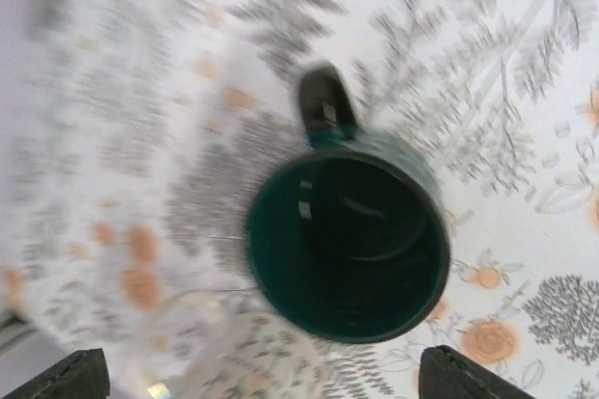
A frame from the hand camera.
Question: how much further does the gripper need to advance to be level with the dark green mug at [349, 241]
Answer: About 6.2 inches

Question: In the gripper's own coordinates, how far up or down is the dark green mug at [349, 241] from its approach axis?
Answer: Down: 2.0 inches

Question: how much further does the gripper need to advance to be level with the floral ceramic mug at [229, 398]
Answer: About 3.4 inches

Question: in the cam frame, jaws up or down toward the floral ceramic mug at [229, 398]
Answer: Down

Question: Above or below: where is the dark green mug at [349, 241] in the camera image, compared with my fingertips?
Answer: Above

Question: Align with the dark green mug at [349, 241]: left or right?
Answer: Right

